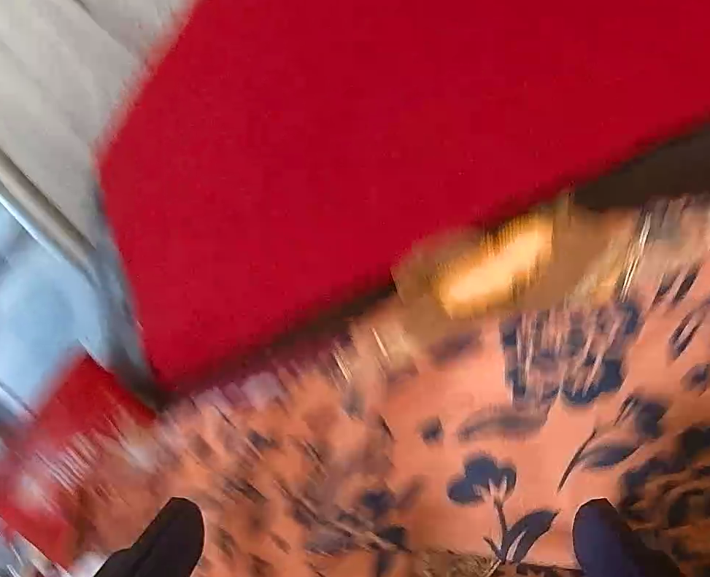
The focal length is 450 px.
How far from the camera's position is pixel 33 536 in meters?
0.456

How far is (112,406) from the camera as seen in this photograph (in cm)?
63.7

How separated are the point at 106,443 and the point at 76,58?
2.968ft

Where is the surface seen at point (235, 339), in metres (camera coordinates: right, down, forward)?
(-0.146, 0.059, 0.532)

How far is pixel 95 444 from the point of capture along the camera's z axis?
0.582 metres

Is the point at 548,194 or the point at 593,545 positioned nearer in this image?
the point at 593,545

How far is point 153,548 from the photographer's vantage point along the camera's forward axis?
3.02 inches

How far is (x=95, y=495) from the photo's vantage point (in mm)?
549

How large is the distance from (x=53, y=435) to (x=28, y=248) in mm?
904

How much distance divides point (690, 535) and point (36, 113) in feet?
4.790

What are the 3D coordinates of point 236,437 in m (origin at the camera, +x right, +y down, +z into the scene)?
(-0.115, 0.138, 0.399)

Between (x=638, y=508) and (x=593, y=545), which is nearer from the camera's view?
(x=593, y=545)

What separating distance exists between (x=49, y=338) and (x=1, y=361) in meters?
0.175

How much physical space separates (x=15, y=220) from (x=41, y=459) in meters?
1.000

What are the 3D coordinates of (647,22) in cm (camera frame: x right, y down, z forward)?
(17.6, -18.0, 20.2)

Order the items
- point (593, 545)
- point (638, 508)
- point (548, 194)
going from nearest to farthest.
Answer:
point (593, 545)
point (638, 508)
point (548, 194)

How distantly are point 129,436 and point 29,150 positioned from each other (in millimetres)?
1013

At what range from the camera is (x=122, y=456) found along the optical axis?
606mm

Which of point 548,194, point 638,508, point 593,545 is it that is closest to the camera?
point 593,545

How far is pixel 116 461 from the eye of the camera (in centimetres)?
59.6

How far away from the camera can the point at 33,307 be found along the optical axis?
1107 millimetres

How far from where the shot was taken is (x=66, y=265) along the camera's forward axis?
120.8 centimetres
